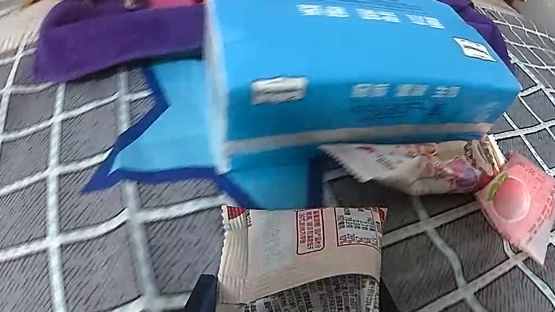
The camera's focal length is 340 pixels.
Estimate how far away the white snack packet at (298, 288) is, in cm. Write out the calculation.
True span ≈ 5.0 cm
Opposite edges: (219, 284), (377, 293)
Apparent span = √((377 − 219)² + (293 − 284)²) = 158 px
Distance from the camera = focal length × true span ÷ apparent span = 340 × 5.0 ÷ 158 = 10.8 cm
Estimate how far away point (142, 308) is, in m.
0.113
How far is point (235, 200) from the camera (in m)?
0.145
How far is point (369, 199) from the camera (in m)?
0.156
